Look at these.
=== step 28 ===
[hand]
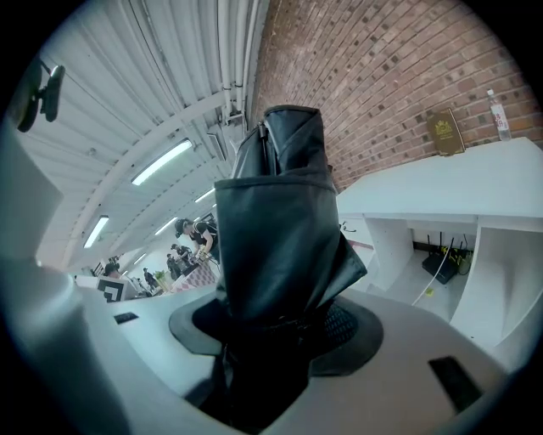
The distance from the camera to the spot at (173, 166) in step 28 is 2.53 metres.
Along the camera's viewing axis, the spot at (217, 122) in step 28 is 2.17 metres out.
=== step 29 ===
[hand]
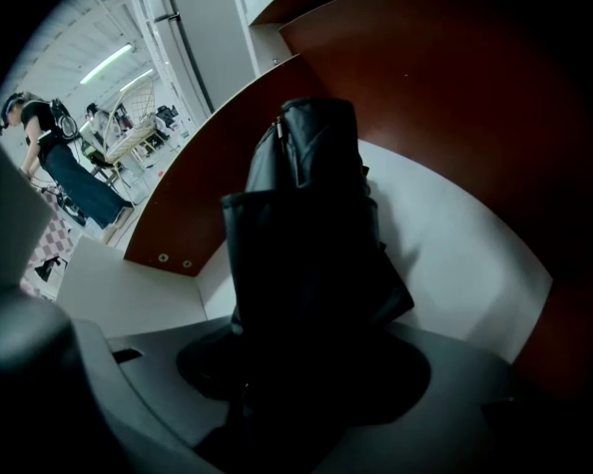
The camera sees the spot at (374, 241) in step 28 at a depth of 0.63 metres.
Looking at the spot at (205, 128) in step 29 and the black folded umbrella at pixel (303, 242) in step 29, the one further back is the spot at (205, 128) in step 29.
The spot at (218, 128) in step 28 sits 2.14 metres from the camera.
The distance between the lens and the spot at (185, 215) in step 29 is 0.14 metres.
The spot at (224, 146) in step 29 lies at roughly 0.12 metres from the camera.
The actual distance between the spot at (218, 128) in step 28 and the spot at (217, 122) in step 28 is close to 0.21 metres.
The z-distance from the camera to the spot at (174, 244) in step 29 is 0.15 metres.
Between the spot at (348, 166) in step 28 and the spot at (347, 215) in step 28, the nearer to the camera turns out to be the spot at (347, 215) in step 28.
